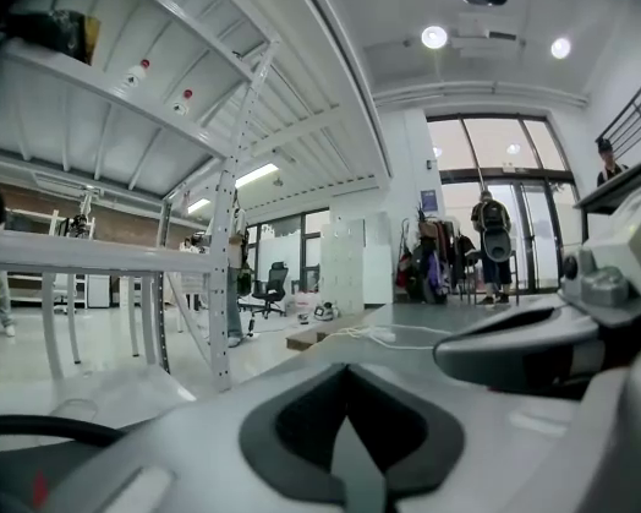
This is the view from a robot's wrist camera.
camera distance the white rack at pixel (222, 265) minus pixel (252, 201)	-15.8 feet
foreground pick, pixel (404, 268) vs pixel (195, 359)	Pixel (195, 359)
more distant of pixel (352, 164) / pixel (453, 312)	Pixel (352, 164)
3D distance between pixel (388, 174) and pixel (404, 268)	7.1 feet
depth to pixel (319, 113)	7.7 feet
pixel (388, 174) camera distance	12.3 feet
